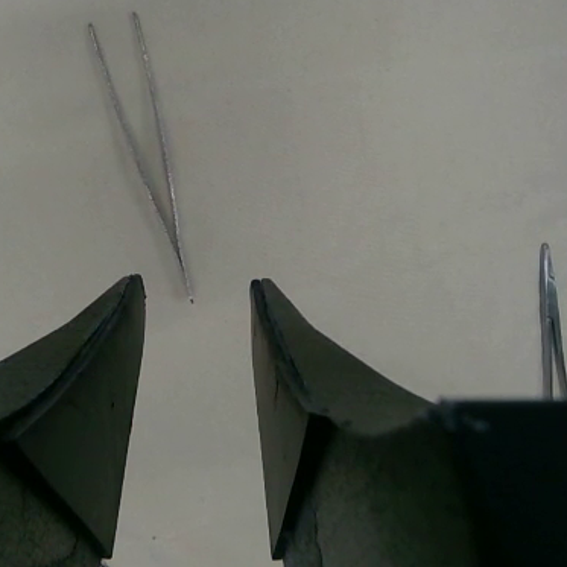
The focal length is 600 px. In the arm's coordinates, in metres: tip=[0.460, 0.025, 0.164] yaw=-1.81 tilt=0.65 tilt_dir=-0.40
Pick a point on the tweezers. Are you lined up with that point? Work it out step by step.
Tweezers: pixel (551, 336)
Spot straight below the gripper: (175, 184)
Error right in the image ≈ 0.212 m
Error up in the image ≈ -0.090 m
Image right, in the arm's axes = (cos(yaw), sin(yaw)) = (cos(-1.81), sin(-1.81)) = (-0.237, -0.972)
Image up, in the arm's axes = (-sin(yaw), cos(yaw)) = (0.972, -0.237)
Move = error right * image right + error up * image up = 0.212 * (-0.237, -0.972) + (-0.090) * (0.972, -0.237) = (-0.138, -0.185) m
Goal = tip + move = (0.460, 0.025) + (-0.138, -0.185) = (0.322, -0.160) m
Distance to move = sqrt((-0.138)^2 + (-0.185)^2) = 0.231 m
Lined up (within 0.02 m)? 0.231 >= 0.02, so no
